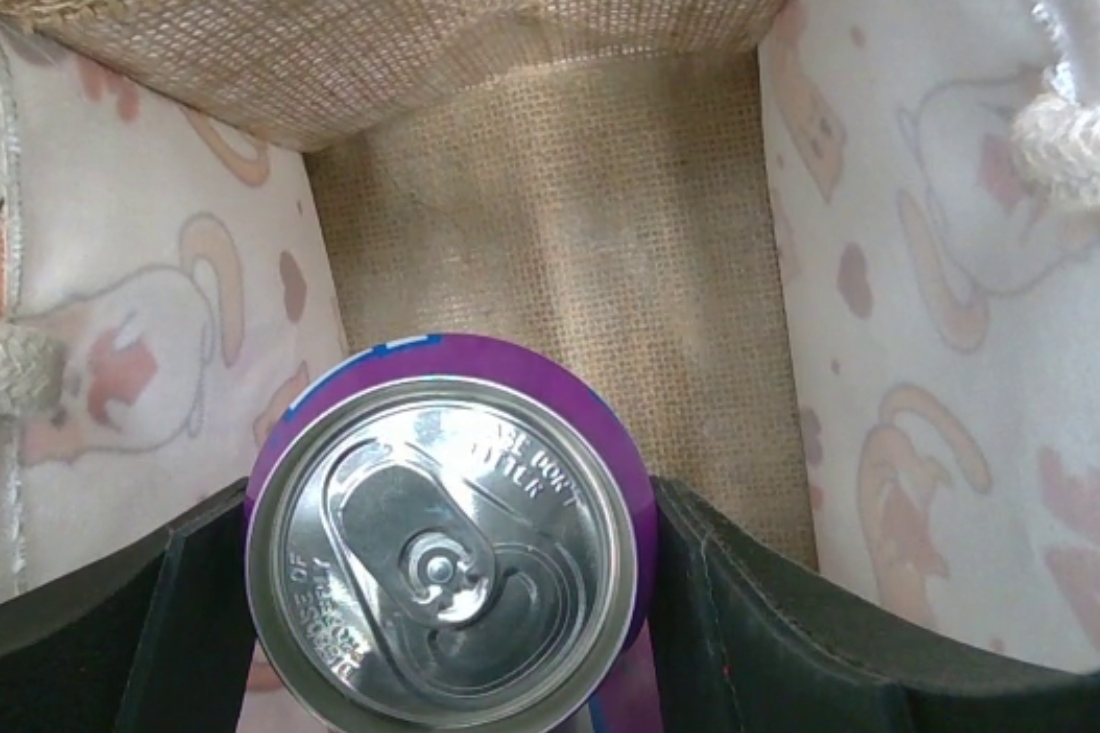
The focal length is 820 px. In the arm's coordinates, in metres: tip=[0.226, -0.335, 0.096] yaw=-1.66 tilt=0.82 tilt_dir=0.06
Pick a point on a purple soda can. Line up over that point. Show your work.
Purple soda can: at (443, 564)
Spot straight below the gripper: (456, 499)
Offset right in the image ≈ 0.006 m
Offset up in the image ≈ 0.000 m
Image right, in the arm's axes = (cos(yaw), sin(yaw)) = (cos(-1.66), sin(-1.66)) = (-0.089, -0.996)
Image up, in the arm's axes = (-sin(yaw), cos(yaw)) = (0.996, -0.089)
Move = offset right · image right + offset up · image up = 0.006 · (-0.089, -0.996) + 0.000 · (0.996, -0.089) = (-0.001, -0.006) m
Target = tip + move = (0.226, -0.335) + (-0.001, -0.006) = (0.225, -0.341) m
Length of the move = √((-0.001)² + (-0.006)²) = 0.006 m
Lined up before moving (within 0.02 m)? 0.006 < 0.02, so yes
